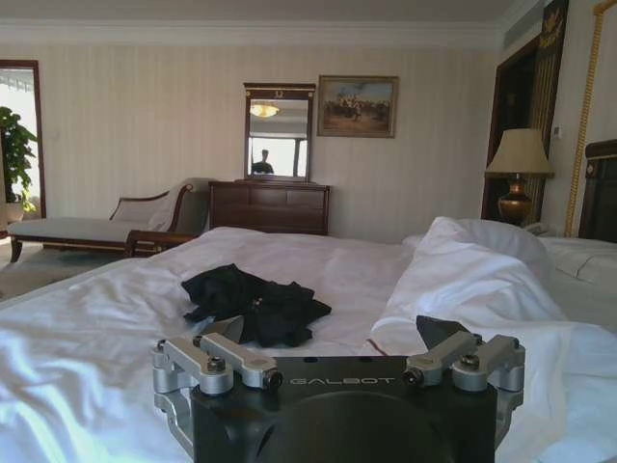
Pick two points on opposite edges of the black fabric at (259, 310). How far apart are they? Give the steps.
Actual span ≈ 28.0 cm
Endpoints: (184, 288), (307, 324)
Span in the image = √((307 - 184)² + (324 - 288)²) = 128 px
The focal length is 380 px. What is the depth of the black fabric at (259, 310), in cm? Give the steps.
Depth = focal length · actual span / span in the image = 380 · 28.0 / 128 = 83.1 cm
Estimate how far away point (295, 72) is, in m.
3.824
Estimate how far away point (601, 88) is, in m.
2.107
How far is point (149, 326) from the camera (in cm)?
73.7
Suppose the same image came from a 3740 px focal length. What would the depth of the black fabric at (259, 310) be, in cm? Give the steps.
Depth = focal length · actual span / span in the image = 3740 · 28.0 / 128 = 818.1 cm
